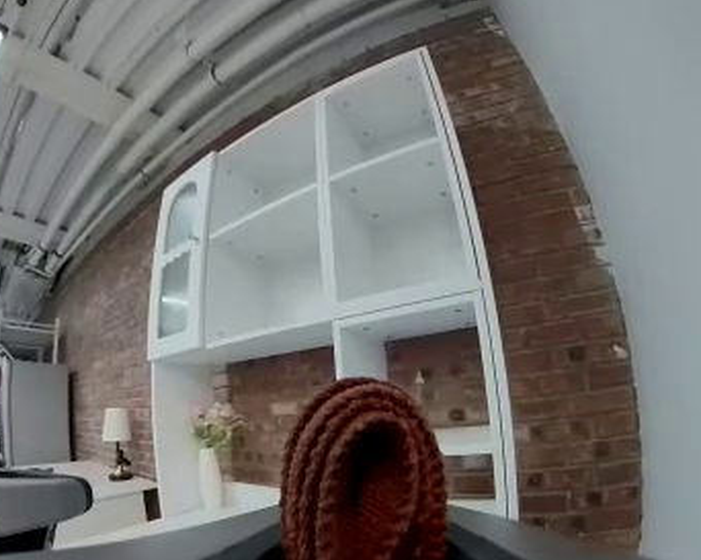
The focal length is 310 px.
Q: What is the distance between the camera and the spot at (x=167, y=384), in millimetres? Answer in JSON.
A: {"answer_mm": 901}
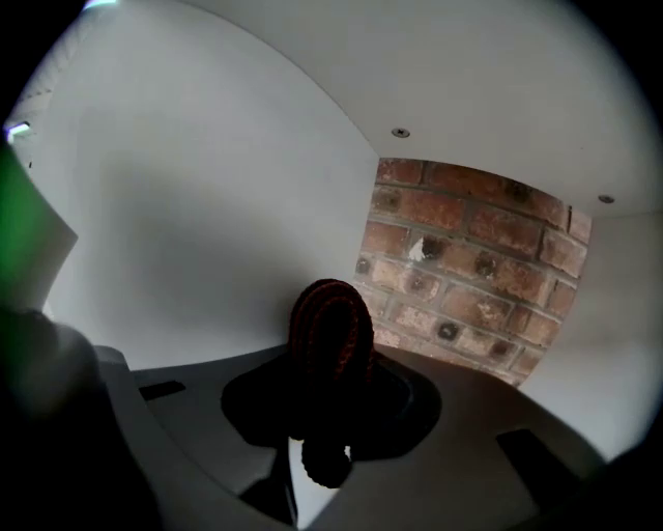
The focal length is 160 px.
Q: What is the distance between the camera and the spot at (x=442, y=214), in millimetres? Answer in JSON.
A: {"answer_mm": 195}
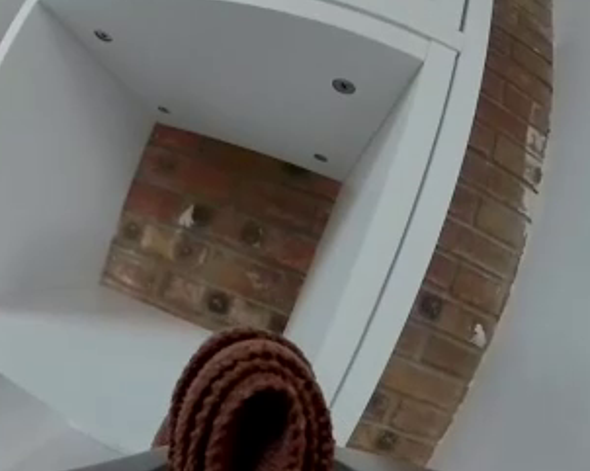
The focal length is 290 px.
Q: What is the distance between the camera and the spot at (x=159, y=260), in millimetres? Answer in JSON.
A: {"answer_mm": 430}
